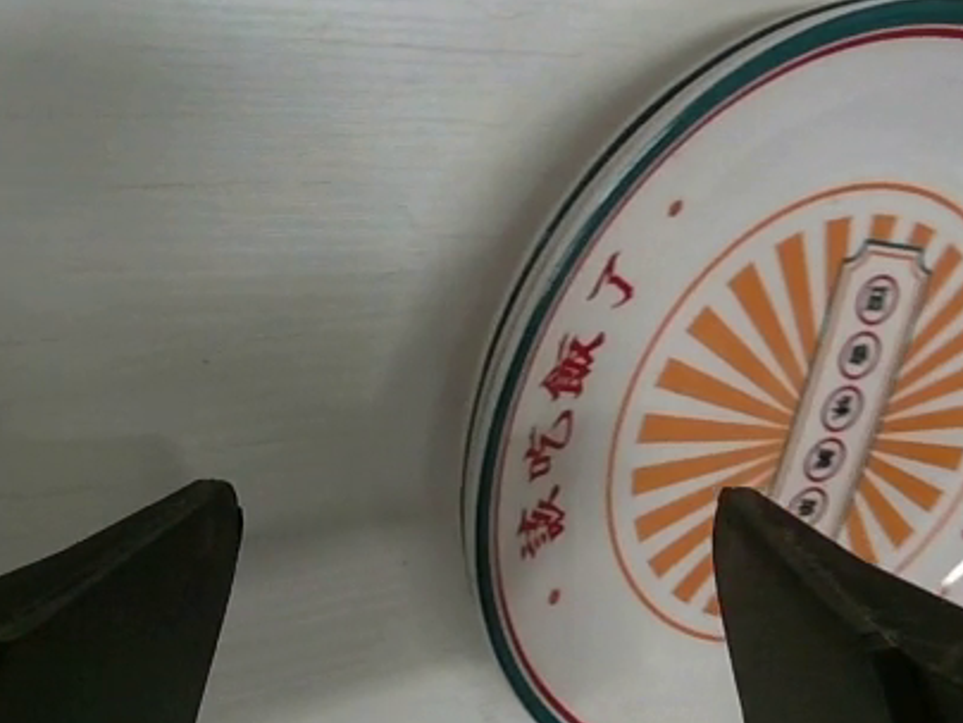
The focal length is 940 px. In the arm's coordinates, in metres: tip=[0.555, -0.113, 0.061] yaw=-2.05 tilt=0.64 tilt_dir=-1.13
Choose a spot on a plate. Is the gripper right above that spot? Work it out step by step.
Plate: at (852, 285)
Spot straight below the gripper: (393, 414)
Gap right in the image ≈ 0.098 m
Gap up in the image ≈ 0.019 m
Image right, in the arm's axes = (cos(yaw), sin(yaw)) = (cos(-2.05), sin(-2.05)) = (-0.461, -0.887)
Image up, in the arm's axes = (-sin(yaw), cos(yaw)) = (0.887, -0.461)
Move = gap right × image right + gap up × image up = 0.098 × (-0.461, -0.887) + 0.019 × (0.887, -0.461) = (-0.028, -0.096) m
New position = tip + move = (0.555, -0.113) + (-0.028, -0.096) = (0.527, -0.209) m
Distance to move = √((-0.028)² + (-0.096)²) = 0.100 m
Lined up (within 0.02 m)? 0.100 ≥ 0.02, so no
